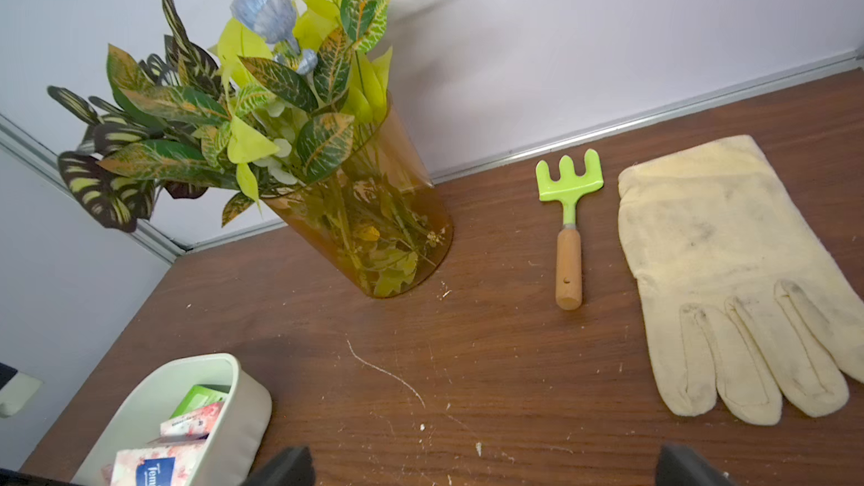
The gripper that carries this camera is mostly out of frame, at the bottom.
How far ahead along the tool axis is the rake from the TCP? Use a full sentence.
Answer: The gripper's remaining advance to be level with the rake is 0.311 metres.
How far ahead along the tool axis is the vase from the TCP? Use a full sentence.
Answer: The gripper's remaining advance to be level with the vase is 0.304 metres.
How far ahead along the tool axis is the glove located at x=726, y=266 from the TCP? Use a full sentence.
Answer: The gripper's remaining advance to be level with the glove is 0.203 metres.
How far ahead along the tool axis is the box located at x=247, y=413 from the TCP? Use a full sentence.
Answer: The gripper's remaining advance to be level with the box is 0.203 metres.
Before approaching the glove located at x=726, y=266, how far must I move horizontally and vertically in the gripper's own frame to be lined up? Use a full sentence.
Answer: To line the gripper up with the glove located at x=726, y=266 in its own frame, it should move 0.200 metres to the right and 0.052 metres down.
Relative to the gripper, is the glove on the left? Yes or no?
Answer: no
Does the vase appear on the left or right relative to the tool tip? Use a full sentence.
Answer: The vase lies to the gripper's left.
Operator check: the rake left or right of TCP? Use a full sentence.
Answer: To line up with the rake, the gripper must shift right.
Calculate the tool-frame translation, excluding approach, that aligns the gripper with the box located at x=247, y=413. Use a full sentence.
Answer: To center the box located at x=247, y=413 on the tool axis, the gripper moves 0.224 metres to the left and 0.208 metres down.
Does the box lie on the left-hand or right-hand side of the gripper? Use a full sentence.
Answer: With respect to the fingers, the box is located on the left.
